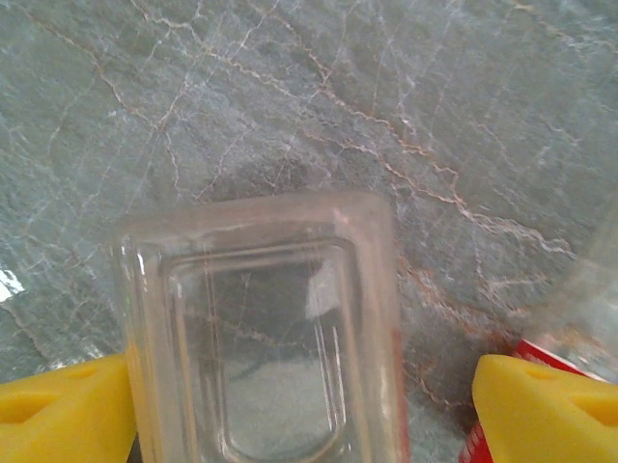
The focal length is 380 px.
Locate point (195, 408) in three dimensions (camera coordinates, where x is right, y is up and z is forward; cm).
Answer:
(-3.6, -5.8, 12.5)

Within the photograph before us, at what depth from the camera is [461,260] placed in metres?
0.133

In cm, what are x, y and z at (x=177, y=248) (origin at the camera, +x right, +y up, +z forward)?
(-4.0, -0.5, 11.8)

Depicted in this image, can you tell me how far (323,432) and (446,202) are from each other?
91 mm

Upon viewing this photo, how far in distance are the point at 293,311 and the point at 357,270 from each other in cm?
2.6

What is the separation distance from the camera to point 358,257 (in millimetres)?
128

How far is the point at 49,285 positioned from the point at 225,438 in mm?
76

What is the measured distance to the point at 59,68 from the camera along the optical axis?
0.367 ft

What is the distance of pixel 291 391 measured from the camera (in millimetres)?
130

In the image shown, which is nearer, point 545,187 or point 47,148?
point 47,148

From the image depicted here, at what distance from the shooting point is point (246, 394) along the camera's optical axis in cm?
12.8

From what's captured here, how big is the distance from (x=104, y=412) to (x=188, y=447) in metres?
0.058

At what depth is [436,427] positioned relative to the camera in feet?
0.453

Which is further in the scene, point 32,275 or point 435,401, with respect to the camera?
point 435,401

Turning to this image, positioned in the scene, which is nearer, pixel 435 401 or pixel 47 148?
pixel 47 148

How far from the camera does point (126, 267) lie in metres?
0.119

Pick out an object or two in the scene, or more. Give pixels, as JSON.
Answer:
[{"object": "clear bottle", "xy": [261, 318]}]

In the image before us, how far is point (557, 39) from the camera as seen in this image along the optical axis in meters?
0.130
